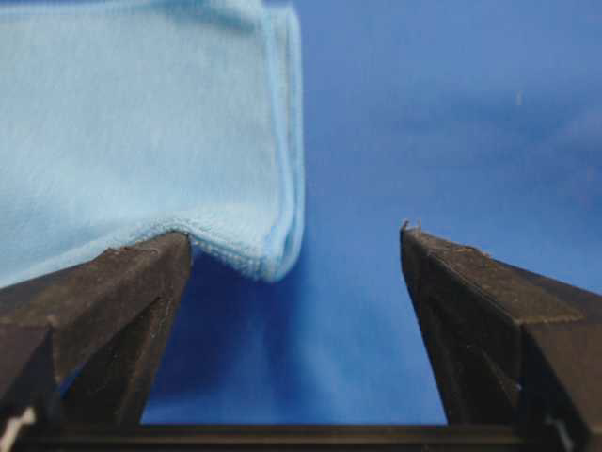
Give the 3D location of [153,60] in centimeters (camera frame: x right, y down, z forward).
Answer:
(-4.8, -5.6, 20.9)

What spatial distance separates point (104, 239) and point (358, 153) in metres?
0.09

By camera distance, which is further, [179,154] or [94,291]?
[179,154]

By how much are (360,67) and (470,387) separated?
14.4 centimetres

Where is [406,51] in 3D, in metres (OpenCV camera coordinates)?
(0.045, -0.066, 0.230)

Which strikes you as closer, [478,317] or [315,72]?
[478,317]

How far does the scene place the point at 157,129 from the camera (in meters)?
0.20

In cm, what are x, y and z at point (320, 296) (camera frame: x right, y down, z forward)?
(1.0, 2.5, 20.4)

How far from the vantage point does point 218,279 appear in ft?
0.67

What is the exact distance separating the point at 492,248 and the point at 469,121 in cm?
4.9

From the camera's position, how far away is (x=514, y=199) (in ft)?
0.71

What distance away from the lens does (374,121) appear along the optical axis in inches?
8.72

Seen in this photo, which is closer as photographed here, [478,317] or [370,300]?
[478,317]

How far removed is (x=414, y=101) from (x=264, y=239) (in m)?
0.08

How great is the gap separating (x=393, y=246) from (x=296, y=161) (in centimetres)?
4.5

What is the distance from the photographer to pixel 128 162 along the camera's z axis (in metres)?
0.20

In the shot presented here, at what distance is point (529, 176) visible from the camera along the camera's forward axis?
0.22 m

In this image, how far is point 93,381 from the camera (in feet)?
0.38

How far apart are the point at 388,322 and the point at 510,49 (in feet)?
0.39

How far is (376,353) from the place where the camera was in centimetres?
20.1

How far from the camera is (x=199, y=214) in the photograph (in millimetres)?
199
